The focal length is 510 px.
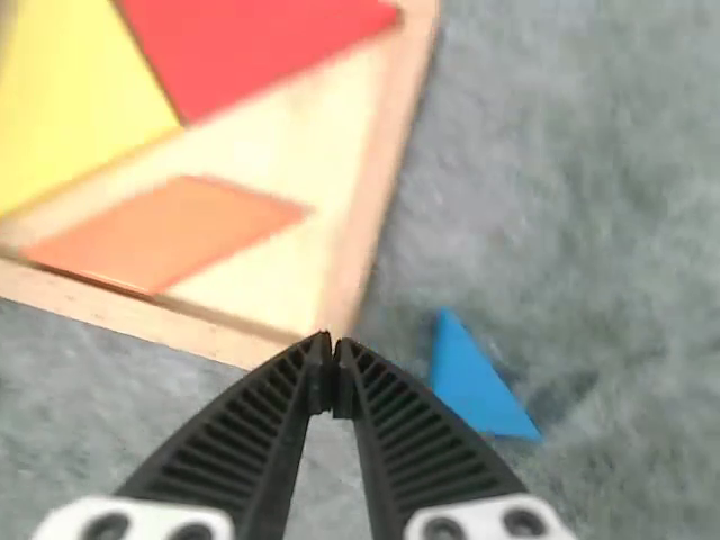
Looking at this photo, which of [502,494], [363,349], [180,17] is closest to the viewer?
[502,494]

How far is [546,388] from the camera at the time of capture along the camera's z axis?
157mm

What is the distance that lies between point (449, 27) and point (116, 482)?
167 millimetres

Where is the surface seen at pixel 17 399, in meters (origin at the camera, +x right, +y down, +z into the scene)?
(-0.101, 0.037, 0.144)

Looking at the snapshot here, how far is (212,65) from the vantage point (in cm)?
14.1

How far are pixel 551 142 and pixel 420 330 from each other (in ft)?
0.236

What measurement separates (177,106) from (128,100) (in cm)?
1.3

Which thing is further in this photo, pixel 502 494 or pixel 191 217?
pixel 191 217

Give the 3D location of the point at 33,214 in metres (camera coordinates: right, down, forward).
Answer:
(-0.096, -0.016, 0.144)

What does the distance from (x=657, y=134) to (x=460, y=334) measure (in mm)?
91

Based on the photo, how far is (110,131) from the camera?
0.457 feet

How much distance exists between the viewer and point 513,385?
0.156m

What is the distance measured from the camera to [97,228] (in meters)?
0.141

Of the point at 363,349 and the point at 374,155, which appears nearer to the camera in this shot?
the point at 363,349

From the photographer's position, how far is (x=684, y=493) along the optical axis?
159 millimetres

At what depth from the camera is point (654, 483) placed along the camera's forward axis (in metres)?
0.159

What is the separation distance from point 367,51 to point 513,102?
48 millimetres

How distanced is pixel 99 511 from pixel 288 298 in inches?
3.32

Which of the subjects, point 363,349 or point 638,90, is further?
point 638,90

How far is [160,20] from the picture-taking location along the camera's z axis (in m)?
0.140

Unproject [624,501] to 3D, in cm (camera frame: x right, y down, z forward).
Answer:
(7.9, 7.1, 15.8)

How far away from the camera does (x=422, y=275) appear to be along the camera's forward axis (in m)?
0.156

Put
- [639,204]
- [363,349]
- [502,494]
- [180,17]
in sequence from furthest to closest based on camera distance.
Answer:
[639,204] → [180,17] → [363,349] → [502,494]
